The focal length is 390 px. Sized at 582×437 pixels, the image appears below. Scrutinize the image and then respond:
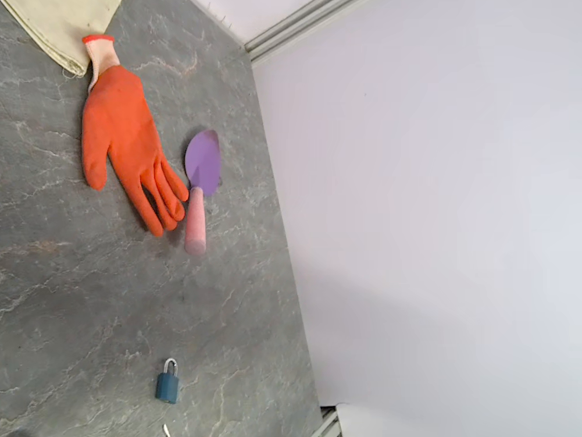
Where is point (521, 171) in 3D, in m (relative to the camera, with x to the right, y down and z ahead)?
(0.349, -0.062, 0.725)

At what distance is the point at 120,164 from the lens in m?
0.391

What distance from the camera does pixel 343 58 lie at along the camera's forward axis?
83.6cm

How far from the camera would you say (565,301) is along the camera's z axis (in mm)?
690

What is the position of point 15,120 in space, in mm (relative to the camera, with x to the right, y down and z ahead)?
(-235, -80, 302)

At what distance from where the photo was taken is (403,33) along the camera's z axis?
0.803m

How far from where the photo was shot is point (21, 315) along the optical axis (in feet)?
0.851

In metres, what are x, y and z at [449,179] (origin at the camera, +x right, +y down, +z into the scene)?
(0.257, -0.056, 0.756)

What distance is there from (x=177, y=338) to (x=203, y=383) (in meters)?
0.065

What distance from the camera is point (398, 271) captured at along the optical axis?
77.0 centimetres

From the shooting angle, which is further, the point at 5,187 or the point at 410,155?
the point at 410,155

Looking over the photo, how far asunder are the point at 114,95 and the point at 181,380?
0.294 metres

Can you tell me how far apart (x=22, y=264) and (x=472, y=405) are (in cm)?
72.4

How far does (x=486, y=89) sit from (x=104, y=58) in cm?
61.4

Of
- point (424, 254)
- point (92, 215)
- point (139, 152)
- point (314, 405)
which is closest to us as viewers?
point (92, 215)

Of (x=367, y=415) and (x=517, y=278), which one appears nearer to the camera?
(x=517, y=278)

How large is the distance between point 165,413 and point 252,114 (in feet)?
1.843

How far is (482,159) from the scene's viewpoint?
0.743 meters

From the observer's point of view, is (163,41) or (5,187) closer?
(5,187)

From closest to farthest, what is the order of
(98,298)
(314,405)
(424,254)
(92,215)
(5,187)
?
(5,187)
(98,298)
(92,215)
(314,405)
(424,254)

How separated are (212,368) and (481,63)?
63.8cm

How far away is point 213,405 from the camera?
44.4 centimetres

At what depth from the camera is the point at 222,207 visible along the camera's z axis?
590mm
